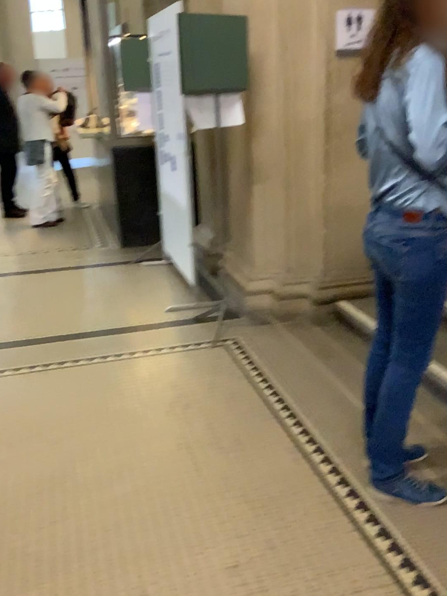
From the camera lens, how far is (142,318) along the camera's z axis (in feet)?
14.4

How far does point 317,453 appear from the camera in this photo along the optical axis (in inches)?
109

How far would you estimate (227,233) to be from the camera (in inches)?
186

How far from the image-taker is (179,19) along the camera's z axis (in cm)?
363

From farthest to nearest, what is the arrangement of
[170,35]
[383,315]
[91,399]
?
[170,35]
[91,399]
[383,315]

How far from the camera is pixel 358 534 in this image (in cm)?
224

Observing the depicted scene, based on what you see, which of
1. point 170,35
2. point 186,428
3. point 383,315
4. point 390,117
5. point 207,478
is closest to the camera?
point 390,117

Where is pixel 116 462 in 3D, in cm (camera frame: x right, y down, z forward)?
(-44, 69, 275)

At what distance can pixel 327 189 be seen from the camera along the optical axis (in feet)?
13.1

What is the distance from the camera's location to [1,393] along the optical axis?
3.43 metres

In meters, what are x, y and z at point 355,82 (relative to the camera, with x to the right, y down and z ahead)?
(0.43, -0.70, 2.16)

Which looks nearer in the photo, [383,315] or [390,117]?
[390,117]

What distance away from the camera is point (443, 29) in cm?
213

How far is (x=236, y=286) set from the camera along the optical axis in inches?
177

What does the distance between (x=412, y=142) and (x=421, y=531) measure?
1294 mm

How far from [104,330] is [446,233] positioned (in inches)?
101

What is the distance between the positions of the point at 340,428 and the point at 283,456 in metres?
0.33

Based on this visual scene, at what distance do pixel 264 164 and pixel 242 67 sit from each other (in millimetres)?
622

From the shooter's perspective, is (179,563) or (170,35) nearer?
(179,563)

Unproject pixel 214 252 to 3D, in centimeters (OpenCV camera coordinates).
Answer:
(-7, -32, 471)

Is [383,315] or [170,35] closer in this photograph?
[383,315]

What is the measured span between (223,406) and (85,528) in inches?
41.2

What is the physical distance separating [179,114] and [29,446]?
2.14 m
